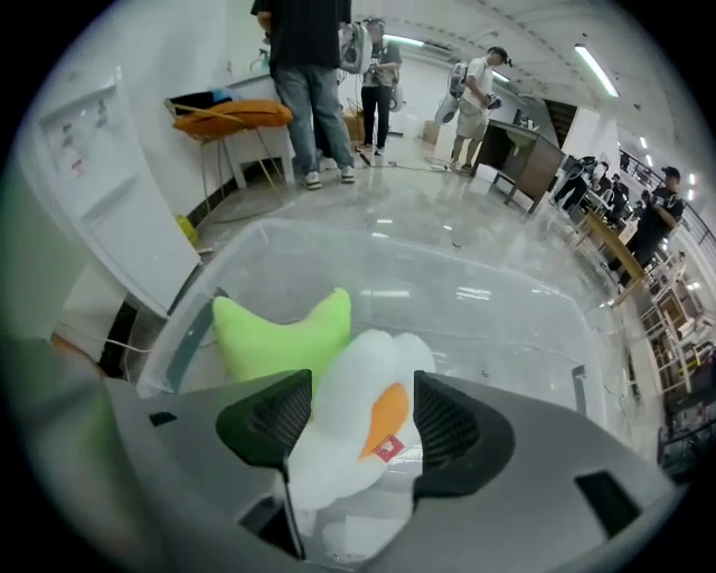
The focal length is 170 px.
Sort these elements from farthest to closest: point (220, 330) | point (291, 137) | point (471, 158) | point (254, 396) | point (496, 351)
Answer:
point (471, 158), point (291, 137), point (496, 351), point (220, 330), point (254, 396)

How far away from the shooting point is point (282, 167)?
1.165m

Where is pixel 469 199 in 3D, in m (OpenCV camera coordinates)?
(0.904, -0.746, 1.204)

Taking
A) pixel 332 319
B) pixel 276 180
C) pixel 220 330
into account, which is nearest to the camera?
pixel 220 330

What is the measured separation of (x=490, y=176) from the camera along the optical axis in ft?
6.458

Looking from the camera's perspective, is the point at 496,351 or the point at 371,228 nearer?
the point at 496,351

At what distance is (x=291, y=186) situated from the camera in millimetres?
1072

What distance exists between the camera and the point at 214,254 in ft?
2.066

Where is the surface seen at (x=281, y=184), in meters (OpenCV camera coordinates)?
(-0.616, -0.790, 1.103)

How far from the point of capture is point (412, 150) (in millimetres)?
2396

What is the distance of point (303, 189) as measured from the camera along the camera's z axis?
3.387ft

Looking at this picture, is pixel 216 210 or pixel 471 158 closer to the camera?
pixel 216 210

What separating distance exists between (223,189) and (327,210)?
2.965ft

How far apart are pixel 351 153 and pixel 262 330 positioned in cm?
128.0

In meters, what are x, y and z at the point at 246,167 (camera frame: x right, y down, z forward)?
(-0.975, -1.018, 1.089)

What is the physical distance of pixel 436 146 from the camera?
2.976 m

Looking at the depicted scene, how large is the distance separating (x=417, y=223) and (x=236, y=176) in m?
1.402

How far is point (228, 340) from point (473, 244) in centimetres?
101.6

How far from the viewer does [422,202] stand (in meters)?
1.029

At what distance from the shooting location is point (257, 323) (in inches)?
8.08

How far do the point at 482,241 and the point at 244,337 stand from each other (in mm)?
1094

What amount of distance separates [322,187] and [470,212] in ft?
3.485

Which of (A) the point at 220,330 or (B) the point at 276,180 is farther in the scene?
(B) the point at 276,180
